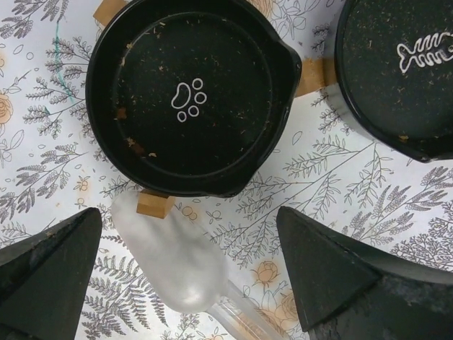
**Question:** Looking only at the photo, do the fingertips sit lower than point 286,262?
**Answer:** No

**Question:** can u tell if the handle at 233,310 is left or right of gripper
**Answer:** Right

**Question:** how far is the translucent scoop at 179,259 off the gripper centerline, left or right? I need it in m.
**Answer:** Left 0.008 m

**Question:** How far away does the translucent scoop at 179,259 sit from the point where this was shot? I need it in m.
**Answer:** 0.270 m

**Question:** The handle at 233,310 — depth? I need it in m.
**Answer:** 0.272 m

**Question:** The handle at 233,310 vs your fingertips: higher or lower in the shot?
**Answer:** Lower

